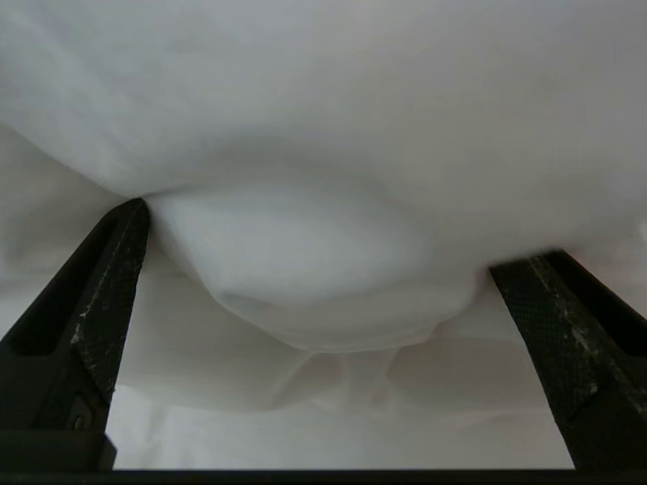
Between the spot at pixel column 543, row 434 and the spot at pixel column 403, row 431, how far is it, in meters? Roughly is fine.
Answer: about 0.05 meters
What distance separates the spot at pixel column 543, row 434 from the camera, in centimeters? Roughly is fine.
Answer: about 17 centimeters
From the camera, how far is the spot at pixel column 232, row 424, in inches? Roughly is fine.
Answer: about 8 inches
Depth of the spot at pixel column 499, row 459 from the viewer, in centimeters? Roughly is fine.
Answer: about 17 centimeters
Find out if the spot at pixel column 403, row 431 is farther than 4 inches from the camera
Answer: yes
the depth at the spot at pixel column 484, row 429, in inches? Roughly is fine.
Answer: about 7 inches
